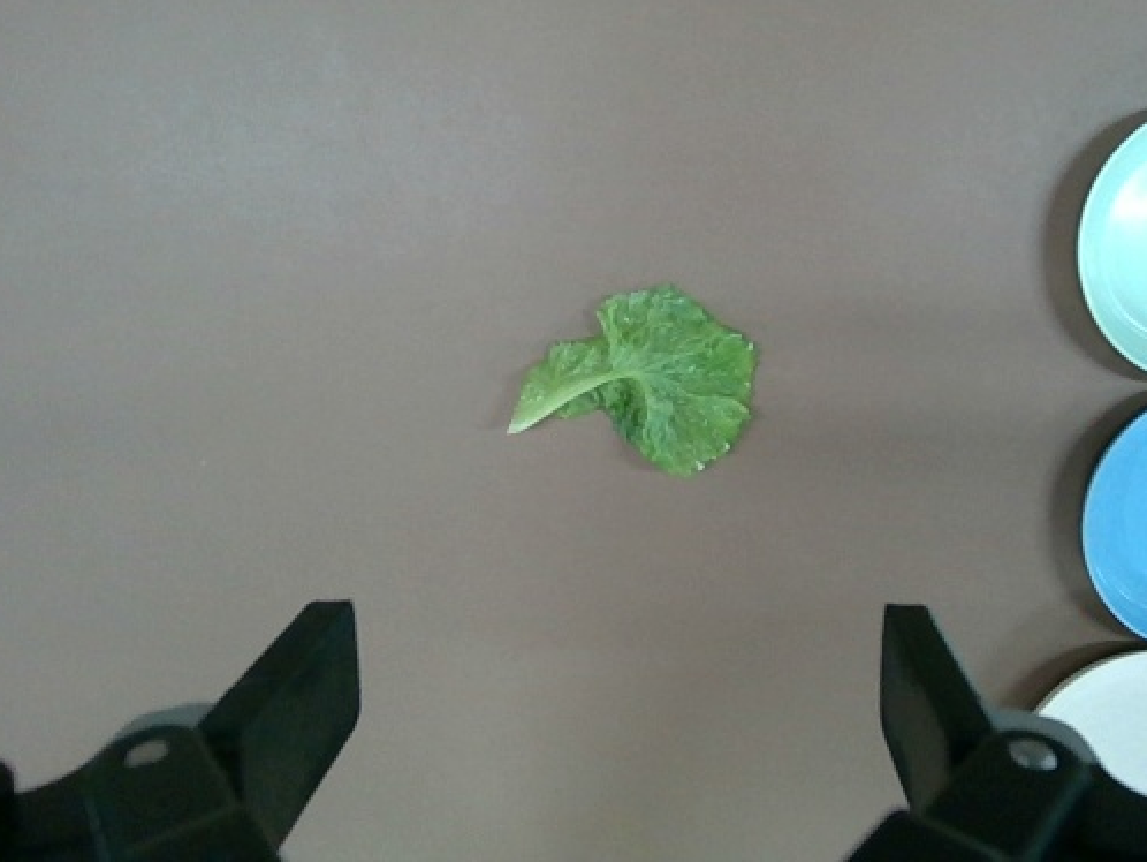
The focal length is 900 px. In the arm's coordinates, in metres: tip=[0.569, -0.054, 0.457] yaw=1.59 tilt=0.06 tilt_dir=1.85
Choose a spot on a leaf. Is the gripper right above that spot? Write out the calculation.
Leaf: pixel (664, 367)
Going straight down, the gripper lands at: (625, 363)
Gap right in the picture: about 0.026 m
Gap up in the picture: about -0.004 m
Picture right, in the arm's axes = (cos(yaw), sin(yaw)) = (cos(1.59), sin(1.59)) = (-0.019, 1.000)
Picture up, in the arm's axes = (-sin(yaw), cos(yaw)) = (-1.000, -0.019)
Move = gap right * picture right + gap up * picture up = 0.026 * (-0.019, 1.000) + (-0.004) * (-1.000, -0.019) = (0.004, 0.026) m
New position = tip + move = (0.569, -0.054) + (0.004, 0.026) = (0.573, -0.028) m
Distance to move = sqrt(0.004^2 + 0.026^2) = 0.026 m
Lined up (within 0.02 m)? 0.026 >= 0.02, so no
